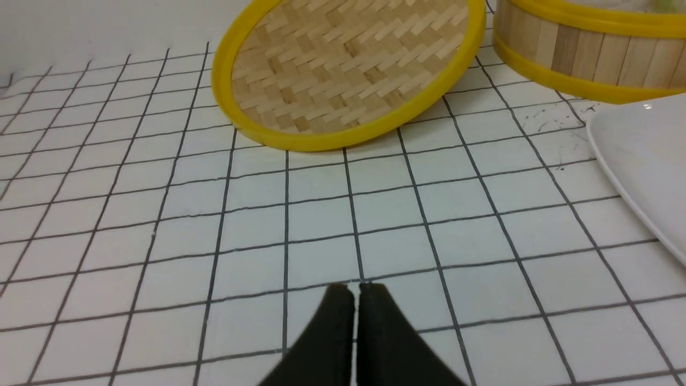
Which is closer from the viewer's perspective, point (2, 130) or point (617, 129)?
point (617, 129)

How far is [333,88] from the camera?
1.458 ft

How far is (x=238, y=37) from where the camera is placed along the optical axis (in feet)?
1.64

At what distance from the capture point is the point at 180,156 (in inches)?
16.23

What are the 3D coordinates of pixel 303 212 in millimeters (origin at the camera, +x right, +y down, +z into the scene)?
(-29, 9, 343)

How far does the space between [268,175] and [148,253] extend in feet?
0.34

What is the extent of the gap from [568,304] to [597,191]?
10.0 centimetres

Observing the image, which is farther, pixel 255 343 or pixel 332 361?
pixel 255 343

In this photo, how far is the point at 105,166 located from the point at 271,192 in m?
0.16

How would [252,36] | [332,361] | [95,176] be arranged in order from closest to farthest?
[332,361], [95,176], [252,36]

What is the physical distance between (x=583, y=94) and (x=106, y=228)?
0.39m

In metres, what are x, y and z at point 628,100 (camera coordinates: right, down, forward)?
(0.228, -0.079, 0.391)

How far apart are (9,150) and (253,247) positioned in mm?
293

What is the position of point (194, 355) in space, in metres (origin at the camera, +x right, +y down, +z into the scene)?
(-0.082, 0.086, 0.267)

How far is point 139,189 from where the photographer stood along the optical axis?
1.261 ft

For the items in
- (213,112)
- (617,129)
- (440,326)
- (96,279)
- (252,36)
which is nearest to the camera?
(440,326)

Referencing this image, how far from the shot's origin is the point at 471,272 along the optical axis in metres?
0.29

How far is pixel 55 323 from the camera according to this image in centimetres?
29.4

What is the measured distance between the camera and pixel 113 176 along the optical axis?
1.319 ft

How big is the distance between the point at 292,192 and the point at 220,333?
0.12 metres

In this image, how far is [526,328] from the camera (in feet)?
0.84

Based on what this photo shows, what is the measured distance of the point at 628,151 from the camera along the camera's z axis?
1.105 ft
